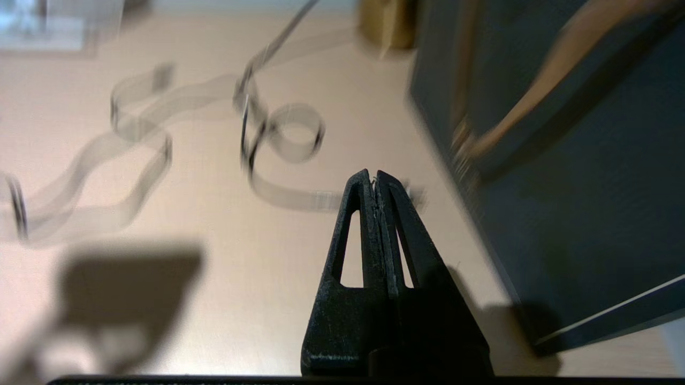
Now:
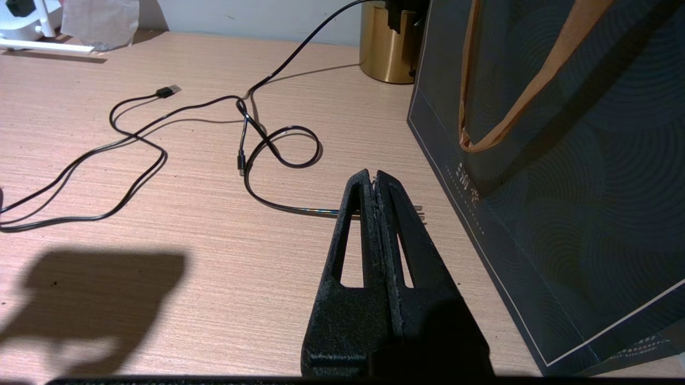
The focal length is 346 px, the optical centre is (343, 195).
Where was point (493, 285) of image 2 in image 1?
[493, 265]
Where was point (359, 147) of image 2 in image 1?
[362, 127]
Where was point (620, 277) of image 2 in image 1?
[609, 276]
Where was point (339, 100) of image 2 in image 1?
[339, 74]
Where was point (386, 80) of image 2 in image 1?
[387, 48]
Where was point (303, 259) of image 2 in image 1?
[311, 248]
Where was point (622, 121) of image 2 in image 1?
[618, 131]
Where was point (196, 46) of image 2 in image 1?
[188, 20]
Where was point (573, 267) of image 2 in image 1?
[567, 259]
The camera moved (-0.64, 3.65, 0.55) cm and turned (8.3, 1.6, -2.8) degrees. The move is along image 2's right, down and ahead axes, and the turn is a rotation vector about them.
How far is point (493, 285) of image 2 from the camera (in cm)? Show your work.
Same point in image 1: (493, 265)
Lens distortion: small
Corrected for the turn = (493, 265) rotated by (-8.3, -1.6, 2.8) degrees = (483, 325)
Parallax in y = 325 − 285 = 40 px
Pixels from centre = 325 − 195 = 130 px
Depth = (focal length × move down − pixels from centre × move ahead) / parallax = (346 × 3.65 − 130 × 0.55) / 40 = (1262.9 − 71.5) / 40 = 1191.4 / 40 = 29.8 cm
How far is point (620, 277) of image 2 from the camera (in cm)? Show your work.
Same point in image 1: (609, 276)
Lens distortion: small
Corrected for the turn = (609, 276) rotated by (-8.3, -1.6, 2.8) degrees = (601, 342)
Parallax in y = 342 − 277 = 65 px
Pixels from centre = 342 − 195 = 147 px
Depth = (focal length × move down − pixels from centre × move ahead) / parallax = (346 × 3.65 − 147 × 0.55) / 65 = (1262.9 − 80.85) / 65 = 1182.05 / 65 = 18.2 cm
